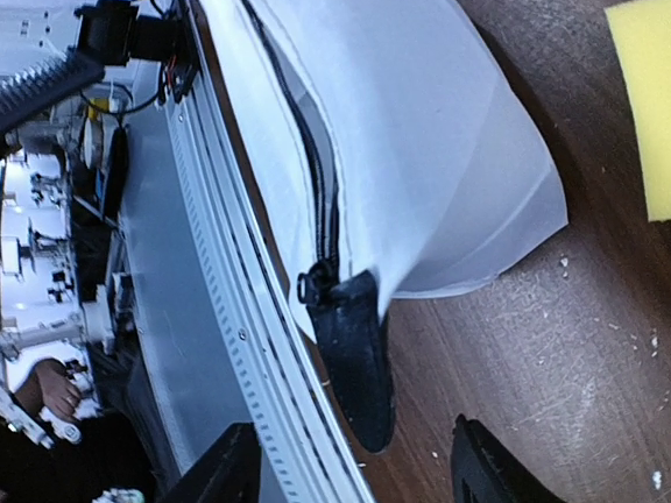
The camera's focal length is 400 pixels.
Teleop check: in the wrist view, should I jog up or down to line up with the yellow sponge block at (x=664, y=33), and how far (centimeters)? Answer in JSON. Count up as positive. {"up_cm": 10.9}
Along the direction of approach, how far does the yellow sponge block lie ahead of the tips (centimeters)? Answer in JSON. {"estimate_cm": 3.7}
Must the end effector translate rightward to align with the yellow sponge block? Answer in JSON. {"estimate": true}
